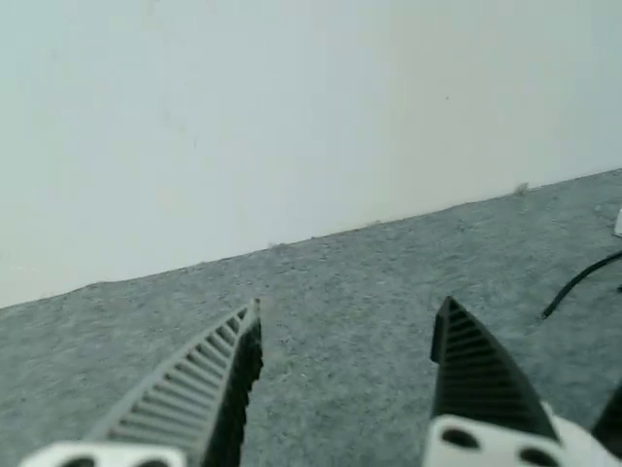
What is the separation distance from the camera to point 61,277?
1.370 feet

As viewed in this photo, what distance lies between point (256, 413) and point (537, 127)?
0.43 meters

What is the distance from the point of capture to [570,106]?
0.50 m

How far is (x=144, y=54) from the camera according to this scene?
0.36 m

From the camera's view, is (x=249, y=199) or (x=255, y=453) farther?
(x=249, y=199)

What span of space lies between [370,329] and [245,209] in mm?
185

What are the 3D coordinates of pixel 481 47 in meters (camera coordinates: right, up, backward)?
(0.171, 0.187, -0.436)

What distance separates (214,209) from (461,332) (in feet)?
1.18

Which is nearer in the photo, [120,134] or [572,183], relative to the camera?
[120,134]

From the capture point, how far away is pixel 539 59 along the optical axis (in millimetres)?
460

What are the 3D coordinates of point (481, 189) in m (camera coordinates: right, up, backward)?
(0.201, 0.054, -0.511)

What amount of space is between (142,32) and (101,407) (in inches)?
11.15

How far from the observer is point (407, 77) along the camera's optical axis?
0.43 m

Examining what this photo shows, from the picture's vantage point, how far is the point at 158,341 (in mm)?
341

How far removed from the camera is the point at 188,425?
79mm

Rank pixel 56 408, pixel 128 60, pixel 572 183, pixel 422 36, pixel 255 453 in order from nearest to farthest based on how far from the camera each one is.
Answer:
1. pixel 255 453
2. pixel 56 408
3. pixel 128 60
4. pixel 422 36
5. pixel 572 183

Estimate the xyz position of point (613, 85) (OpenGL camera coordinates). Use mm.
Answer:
(349, 172, -499)

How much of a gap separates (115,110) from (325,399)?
288 mm

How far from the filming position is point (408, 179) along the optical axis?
1.578 ft

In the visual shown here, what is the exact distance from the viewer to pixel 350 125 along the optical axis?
17.12 inches

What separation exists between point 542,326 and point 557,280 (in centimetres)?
6.3

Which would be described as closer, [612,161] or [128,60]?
[128,60]

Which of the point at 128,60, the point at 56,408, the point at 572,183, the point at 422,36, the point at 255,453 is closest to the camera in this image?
the point at 255,453
